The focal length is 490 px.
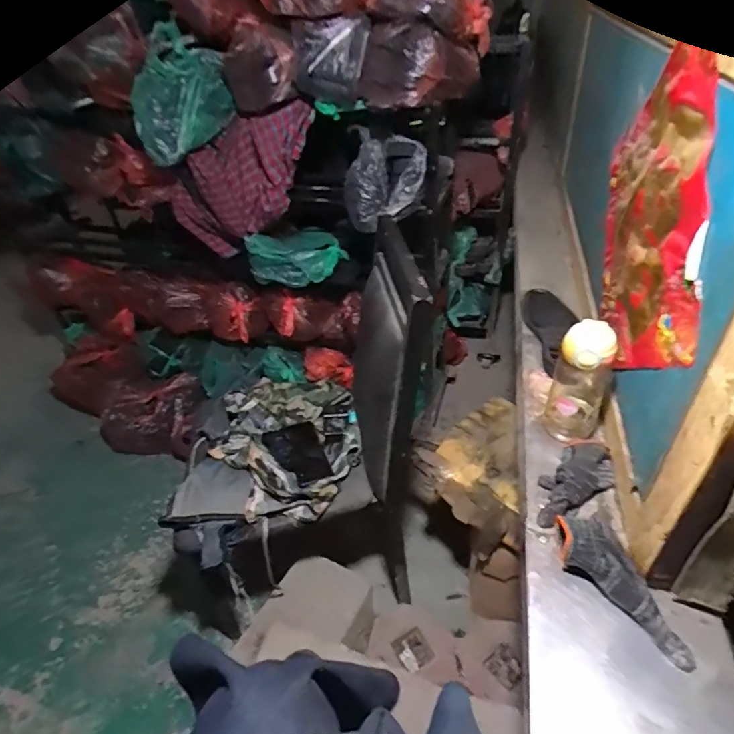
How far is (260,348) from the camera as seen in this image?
5.332 ft

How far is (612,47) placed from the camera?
107.4 cm

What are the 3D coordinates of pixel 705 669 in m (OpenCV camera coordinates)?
(0.351, 0.314, 0.507)

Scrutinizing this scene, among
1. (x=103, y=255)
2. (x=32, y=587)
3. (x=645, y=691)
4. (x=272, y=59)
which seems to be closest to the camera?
(x=645, y=691)

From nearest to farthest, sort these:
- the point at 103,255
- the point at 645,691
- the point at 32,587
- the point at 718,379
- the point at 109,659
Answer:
the point at 718,379, the point at 645,691, the point at 109,659, the point at 32,587, the point at 103,255

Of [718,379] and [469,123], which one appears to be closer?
[718,379]

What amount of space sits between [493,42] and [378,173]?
0.591 metres

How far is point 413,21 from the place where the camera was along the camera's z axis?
910mm

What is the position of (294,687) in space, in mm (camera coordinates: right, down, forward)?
(-62, 275, 419)

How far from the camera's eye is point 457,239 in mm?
1687

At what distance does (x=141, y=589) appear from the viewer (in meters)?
1.330

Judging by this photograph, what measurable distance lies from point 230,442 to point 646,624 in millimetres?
797

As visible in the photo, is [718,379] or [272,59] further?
[272,59]

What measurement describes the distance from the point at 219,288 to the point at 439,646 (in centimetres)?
113.6

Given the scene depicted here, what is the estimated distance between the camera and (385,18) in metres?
0.961

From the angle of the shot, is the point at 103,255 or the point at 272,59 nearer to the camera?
the point at 272,59

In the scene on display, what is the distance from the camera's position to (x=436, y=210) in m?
1.224

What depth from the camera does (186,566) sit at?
134.2 cm

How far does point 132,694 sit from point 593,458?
1.161 metres

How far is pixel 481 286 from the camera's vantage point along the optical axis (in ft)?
6.099

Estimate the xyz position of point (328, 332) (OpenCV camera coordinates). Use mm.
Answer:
(-121, -105, 1516)

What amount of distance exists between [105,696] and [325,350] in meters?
1.031

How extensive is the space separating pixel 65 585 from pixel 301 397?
0.893 m
